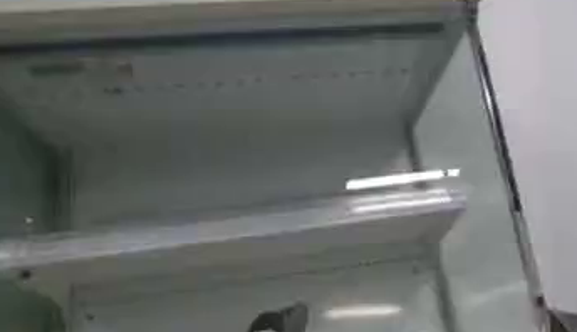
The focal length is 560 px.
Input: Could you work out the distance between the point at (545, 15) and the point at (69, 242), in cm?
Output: 169.5cm or so.
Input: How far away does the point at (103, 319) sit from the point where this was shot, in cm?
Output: Approximately 135.5cm.
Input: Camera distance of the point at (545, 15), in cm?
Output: Somewhere near 189.4cm.
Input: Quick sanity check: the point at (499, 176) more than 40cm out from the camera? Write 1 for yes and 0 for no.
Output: 1
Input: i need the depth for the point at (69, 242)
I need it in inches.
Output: About 42.7in.
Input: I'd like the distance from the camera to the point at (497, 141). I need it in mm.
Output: The depth is 982mm.
